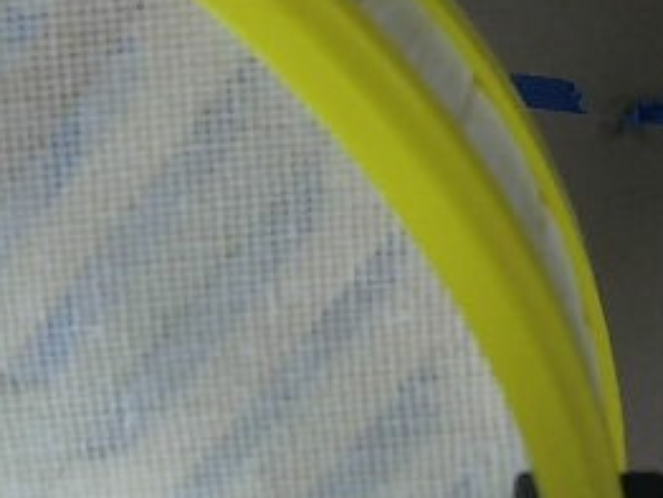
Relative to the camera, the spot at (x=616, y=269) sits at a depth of 13.9 inches.
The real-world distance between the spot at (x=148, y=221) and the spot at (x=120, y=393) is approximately 0.9 inches.
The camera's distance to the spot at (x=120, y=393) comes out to 6.2 inches.
